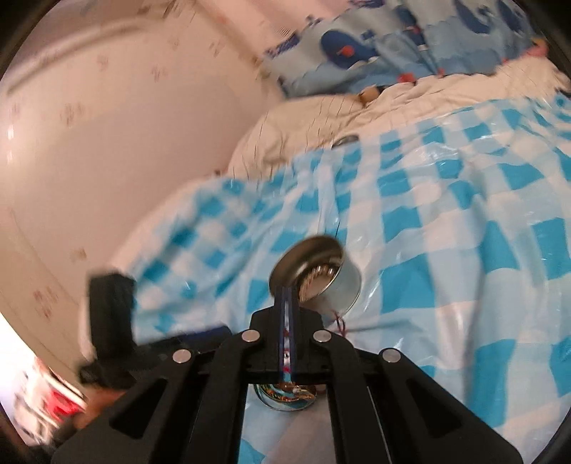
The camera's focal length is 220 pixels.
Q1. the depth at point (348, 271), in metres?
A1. 0.218m

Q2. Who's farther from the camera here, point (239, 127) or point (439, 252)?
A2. point (239, 127)

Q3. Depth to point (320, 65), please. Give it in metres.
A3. 0.793m

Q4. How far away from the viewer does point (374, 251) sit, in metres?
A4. 0.260m

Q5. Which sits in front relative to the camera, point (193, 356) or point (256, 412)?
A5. point (193, 356)

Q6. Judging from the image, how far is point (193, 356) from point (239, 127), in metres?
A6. 1.280m

